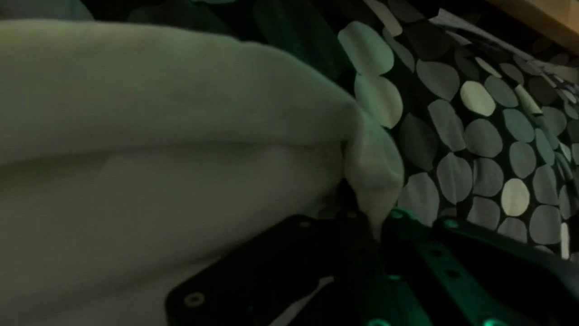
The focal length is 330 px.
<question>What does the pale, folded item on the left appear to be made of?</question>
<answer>It appears to be made of soft fabric.</answer>
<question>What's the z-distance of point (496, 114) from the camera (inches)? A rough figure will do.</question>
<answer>14 inches</answer>
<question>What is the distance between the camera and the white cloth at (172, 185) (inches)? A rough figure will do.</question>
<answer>5 inches</answer>
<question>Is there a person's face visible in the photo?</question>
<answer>No, there is not.</answer>
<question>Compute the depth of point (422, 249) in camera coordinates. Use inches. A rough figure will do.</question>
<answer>4 inches</answer>
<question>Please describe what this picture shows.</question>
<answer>In a dimly lit scene, dark gripper fingers are at a fold of pale cloth, next to a dark surface patterned with rounded grey and white spots.</answer>
